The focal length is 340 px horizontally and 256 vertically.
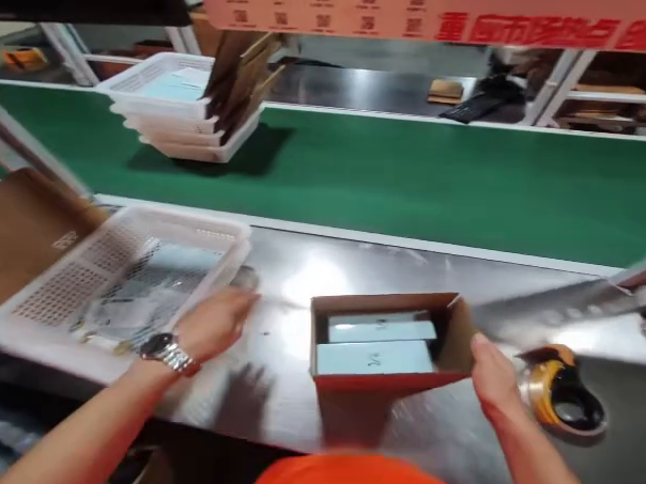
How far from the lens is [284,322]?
2.447ft

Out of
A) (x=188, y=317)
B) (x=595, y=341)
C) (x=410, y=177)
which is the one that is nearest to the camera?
(x=188, y=317)

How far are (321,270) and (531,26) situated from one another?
75.5 cm

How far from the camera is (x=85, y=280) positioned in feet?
2.401

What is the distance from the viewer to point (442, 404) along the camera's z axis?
65.5cm

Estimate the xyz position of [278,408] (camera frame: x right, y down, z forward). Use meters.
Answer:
(-0.083, 0.410, 0.668)

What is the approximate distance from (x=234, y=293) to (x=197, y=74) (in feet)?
3.384

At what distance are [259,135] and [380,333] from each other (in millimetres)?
1041

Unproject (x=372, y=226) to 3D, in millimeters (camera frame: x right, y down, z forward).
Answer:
(188, -80, 1257)

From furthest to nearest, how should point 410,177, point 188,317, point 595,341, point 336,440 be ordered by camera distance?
1. point 410,177
2. point 595,341
3. point 336,440
4. point 188,317

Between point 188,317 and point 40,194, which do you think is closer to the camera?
point 188,317

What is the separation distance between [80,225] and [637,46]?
0.960 m

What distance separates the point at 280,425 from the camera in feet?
2.137

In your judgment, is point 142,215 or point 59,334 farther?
point 142,215

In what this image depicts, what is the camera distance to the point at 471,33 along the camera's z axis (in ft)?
1.110

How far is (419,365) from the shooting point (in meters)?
0.552

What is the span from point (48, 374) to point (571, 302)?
1275 mm

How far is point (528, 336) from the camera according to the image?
0.766m

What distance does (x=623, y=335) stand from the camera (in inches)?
30.00

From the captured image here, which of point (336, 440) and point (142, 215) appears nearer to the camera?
point (336, 440)

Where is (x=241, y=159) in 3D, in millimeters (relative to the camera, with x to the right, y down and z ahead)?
(-307, -414, 1249)

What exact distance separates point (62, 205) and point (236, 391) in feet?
1.998

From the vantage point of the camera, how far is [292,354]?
720 mm
